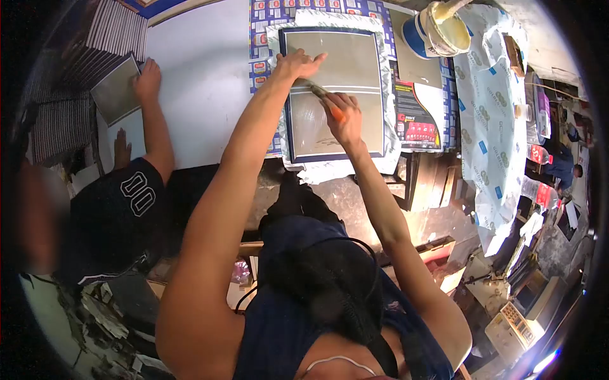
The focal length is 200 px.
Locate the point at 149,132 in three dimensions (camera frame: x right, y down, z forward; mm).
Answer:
(-410, -150, 375)

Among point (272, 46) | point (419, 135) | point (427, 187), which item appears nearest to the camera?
point (272, 46)

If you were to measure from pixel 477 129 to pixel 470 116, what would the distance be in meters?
0.06

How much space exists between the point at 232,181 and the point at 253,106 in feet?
0.43

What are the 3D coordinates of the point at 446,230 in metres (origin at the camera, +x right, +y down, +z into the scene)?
(1.661, 0.480, 1.786)

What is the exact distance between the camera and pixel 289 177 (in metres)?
1.22

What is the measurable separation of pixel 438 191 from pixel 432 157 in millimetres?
215

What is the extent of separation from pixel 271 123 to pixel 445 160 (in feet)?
3.04

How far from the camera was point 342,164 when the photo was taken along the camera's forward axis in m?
0.63

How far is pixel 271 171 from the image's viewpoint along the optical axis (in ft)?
4.62

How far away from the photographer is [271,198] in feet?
4.95

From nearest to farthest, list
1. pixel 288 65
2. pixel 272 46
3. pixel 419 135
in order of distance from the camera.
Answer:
pixel 288 65
pixel 272 46
pixel 419 135

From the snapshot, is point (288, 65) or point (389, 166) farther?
point (389, 166)

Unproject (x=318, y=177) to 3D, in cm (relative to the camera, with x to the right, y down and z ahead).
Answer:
(4.8, -3.8, 64.2)

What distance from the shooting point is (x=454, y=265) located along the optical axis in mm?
1603

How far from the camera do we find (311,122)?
1.770ft

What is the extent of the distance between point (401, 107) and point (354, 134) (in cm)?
31.3

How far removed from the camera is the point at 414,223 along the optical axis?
165.7 cm

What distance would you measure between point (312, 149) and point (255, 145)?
313mm

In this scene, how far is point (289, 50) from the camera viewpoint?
459 millimetres

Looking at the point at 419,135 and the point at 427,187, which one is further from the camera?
the point at 427,187

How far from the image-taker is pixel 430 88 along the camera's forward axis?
0.53 metres
